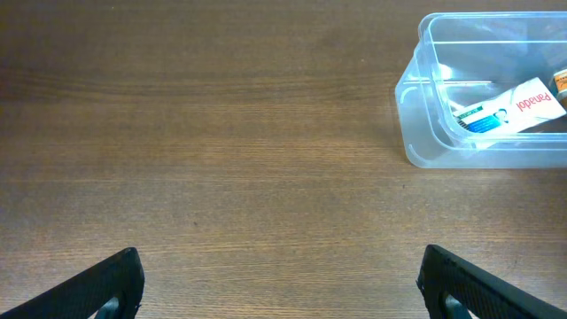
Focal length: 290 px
[INFO] deeper of the spot at (89, 27) and the spot at (77, 127): The spot at (89, 27).
[INFO] deeper of the spot at (170, 276) and the spot at (160, 129): The spot at (160, 129).
[INFO] deeper of the spot at (507, 103) and the spot at (136, 18): The spot at (136, 18).
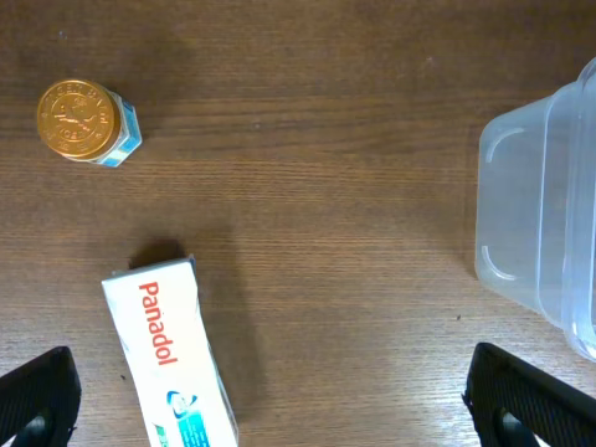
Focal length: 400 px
[INFO] deeper of the spot at (8, 383) and the spot at (486, 316): The spot at (486, 316).
[INFO] deeper of the spot at (126, 180) and the spot at (62, 379): The spot at (126, 180).
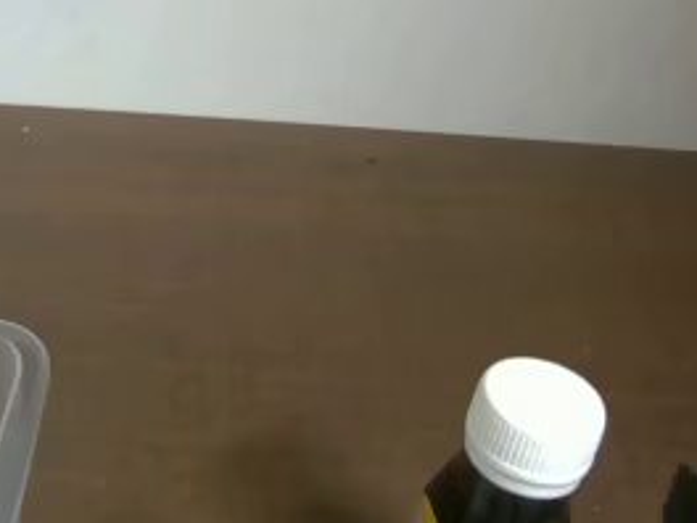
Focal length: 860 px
[INFO] deeper of the spot at (154, 513) and the spot at (436, 392): The spot at (436, 392).
[INFO] deeper of the spot at (281, 326) and the spot at (254, 106): The spot at (254, 106).
